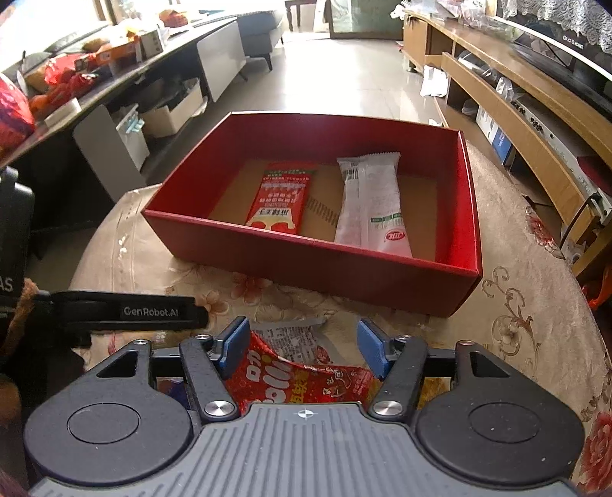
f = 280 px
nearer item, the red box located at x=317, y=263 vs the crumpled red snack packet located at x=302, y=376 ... crumpled red snack packet
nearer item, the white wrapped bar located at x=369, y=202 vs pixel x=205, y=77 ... white wrapped bar located at x=369, y=202
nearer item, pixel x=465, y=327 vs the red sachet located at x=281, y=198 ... pixel x=465, y=327
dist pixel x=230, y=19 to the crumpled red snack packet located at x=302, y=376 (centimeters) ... 158.2
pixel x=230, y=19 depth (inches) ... 40.3
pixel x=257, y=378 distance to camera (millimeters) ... 170
